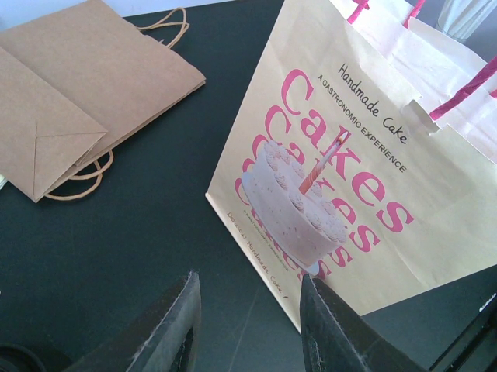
the upright cream-and-pink paper gift bag at (349, 155) distance from fingertips: 12.7 cm.
